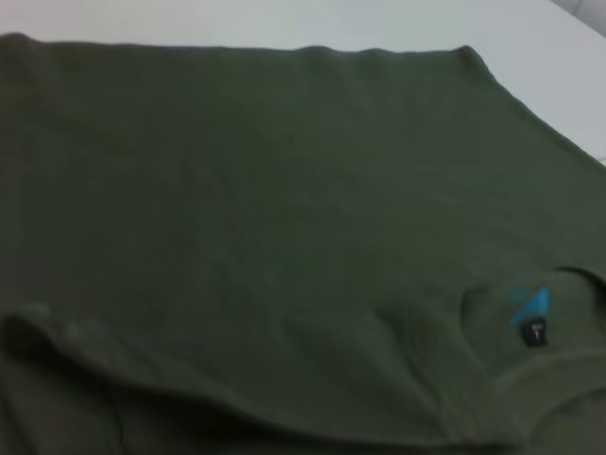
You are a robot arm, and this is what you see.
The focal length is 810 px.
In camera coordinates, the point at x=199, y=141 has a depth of 18 inches.
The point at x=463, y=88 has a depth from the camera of 25 inches.
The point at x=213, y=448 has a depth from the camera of 12 inches.
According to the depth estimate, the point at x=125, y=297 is 14 inches from the camera.
